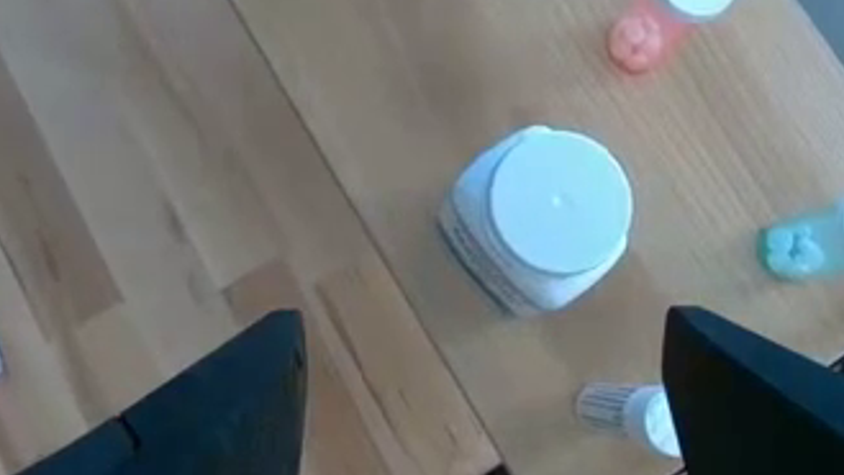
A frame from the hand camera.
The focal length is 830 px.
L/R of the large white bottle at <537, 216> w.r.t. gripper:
right
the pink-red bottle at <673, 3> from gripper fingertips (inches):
7.4
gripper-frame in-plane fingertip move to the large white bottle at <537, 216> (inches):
right: 0.8 / down: 1.0
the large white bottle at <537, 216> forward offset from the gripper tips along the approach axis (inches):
4.2
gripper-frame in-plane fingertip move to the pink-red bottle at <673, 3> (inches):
right: 2.7 / up: 0.9
